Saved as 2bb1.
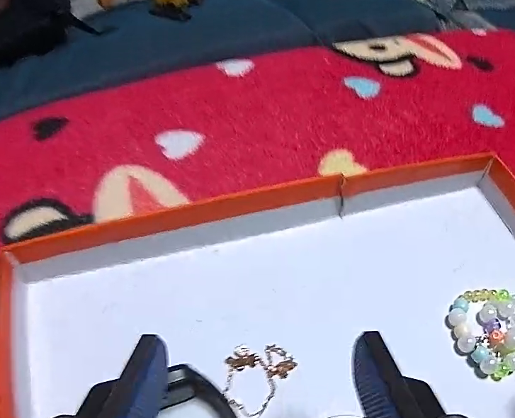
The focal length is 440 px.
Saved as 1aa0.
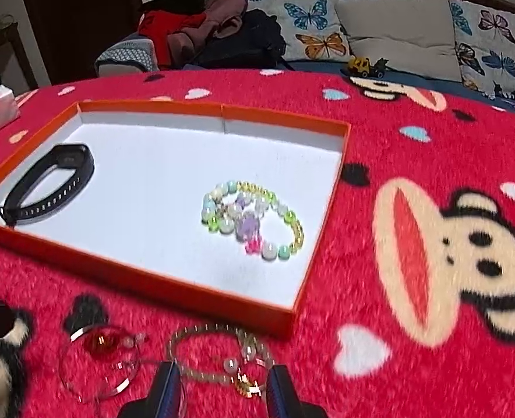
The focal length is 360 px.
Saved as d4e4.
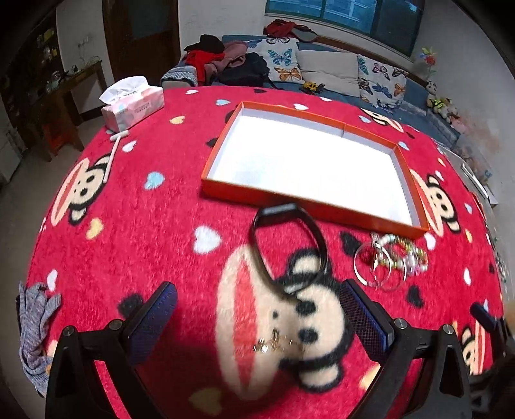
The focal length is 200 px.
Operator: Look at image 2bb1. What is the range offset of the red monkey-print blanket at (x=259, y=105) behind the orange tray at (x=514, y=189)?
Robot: Approximately 8.5 cm.
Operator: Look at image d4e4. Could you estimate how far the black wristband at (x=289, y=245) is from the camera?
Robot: About 20.2 cm from the camera.
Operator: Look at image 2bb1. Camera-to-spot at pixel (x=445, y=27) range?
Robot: Around 136.5 cm.
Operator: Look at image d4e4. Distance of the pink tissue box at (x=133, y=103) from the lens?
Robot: The depth is 27.4 cm.
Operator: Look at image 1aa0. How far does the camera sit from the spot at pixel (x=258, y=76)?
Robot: Roughly 46.6 cm.
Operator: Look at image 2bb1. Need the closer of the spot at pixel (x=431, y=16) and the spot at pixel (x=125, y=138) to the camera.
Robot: The spot at pixel (x=125, y=138) is the nearer one.
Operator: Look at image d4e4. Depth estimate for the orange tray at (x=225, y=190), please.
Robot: I'd estimate 21.1 cm.
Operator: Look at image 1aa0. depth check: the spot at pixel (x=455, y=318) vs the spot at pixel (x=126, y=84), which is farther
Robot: The spot at pixel (x=126, y=84) is more distant.
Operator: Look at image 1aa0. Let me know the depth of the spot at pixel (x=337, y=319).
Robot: Estimated at 19.3 cm.
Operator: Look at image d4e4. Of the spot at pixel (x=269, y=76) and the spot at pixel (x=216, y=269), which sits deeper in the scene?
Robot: The spot at pixel (x=269, y=76) is further.
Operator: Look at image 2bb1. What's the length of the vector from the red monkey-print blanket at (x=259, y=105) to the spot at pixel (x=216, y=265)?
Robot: Roughly 15.5 cm in a straight line.
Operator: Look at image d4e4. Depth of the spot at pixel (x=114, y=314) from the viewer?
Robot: I'd estimate 14.6 cm.
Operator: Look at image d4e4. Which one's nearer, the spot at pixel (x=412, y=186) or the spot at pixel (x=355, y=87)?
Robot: The spot at pixel (x=412, y=186), I think.
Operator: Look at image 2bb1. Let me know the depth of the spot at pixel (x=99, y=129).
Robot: The spot at pixel (x=99, y=129) sits about 31.3 cm away.
